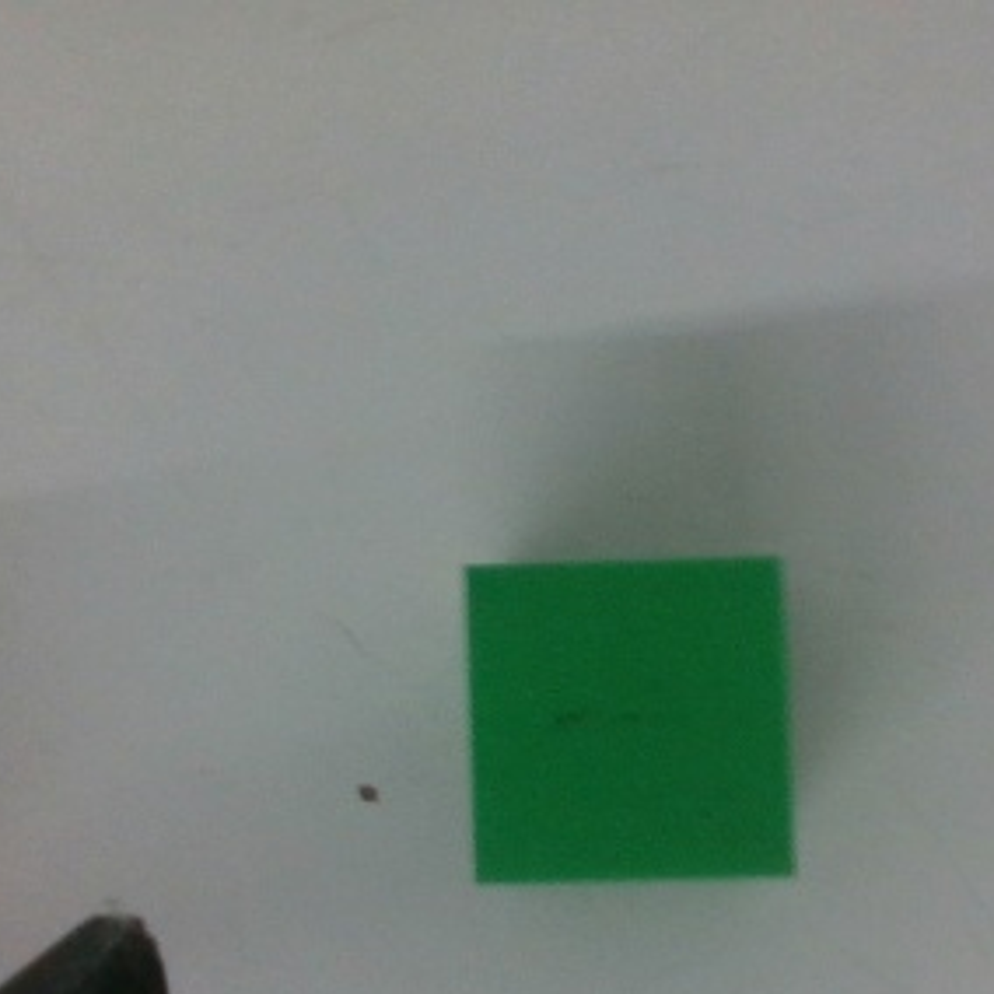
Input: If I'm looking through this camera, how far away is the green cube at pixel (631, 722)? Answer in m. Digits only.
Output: 0.245
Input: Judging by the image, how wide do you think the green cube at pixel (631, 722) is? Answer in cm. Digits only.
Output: 4.9
